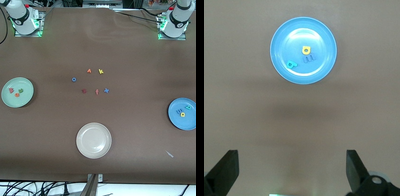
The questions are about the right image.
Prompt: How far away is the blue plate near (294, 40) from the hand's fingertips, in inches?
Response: About 17.2 inches from the blue plate near (294, 40).

